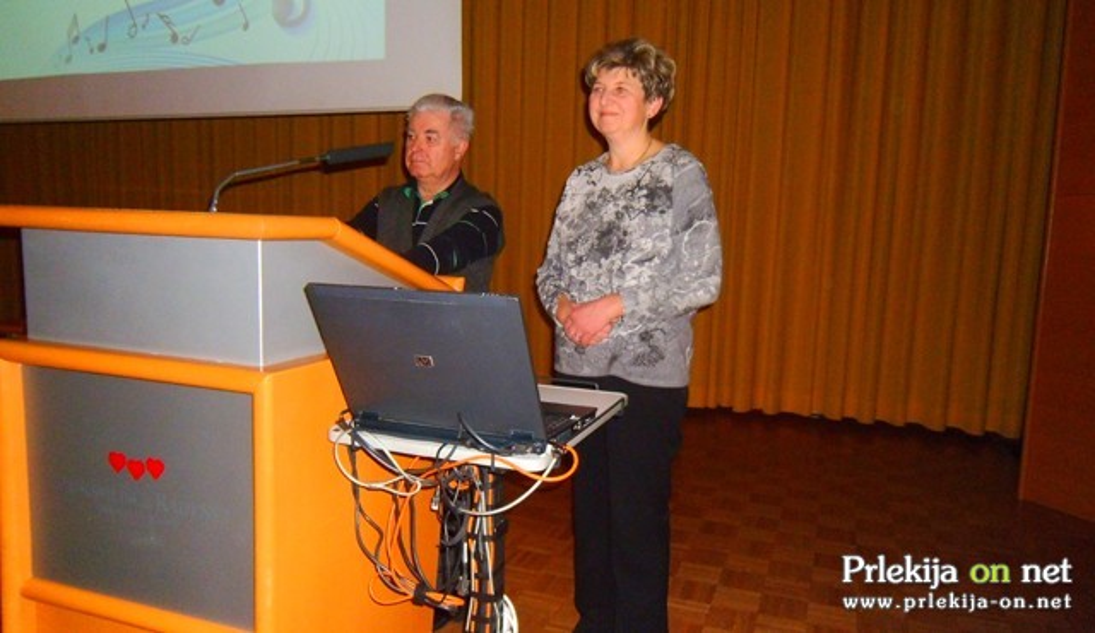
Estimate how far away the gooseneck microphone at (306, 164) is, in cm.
141.5
